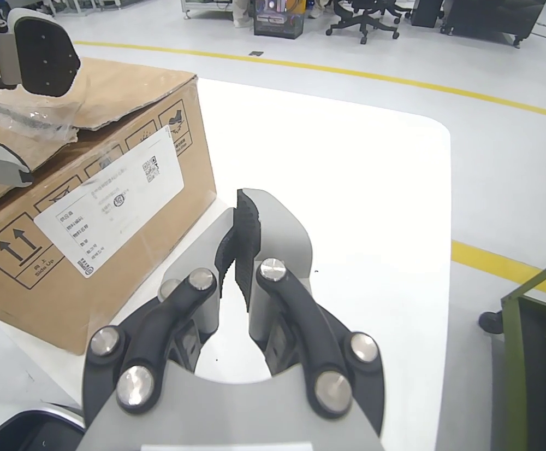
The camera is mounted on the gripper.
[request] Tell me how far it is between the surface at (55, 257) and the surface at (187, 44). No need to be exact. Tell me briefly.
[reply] Roughly 3046 millimetres.
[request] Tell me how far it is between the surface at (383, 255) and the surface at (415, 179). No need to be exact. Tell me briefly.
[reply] Roughly 149 millimetres.
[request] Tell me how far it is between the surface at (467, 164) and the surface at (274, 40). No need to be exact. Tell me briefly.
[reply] Roughly 2121 millimetres.
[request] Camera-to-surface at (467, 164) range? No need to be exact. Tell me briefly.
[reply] About 1406 millimetres from the camera.
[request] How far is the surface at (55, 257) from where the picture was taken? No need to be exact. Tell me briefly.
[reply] Looks like 170 millimetres.
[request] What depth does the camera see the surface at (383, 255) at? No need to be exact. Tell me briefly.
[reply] Close to 308 millimetres.
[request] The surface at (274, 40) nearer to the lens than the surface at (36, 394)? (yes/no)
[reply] No
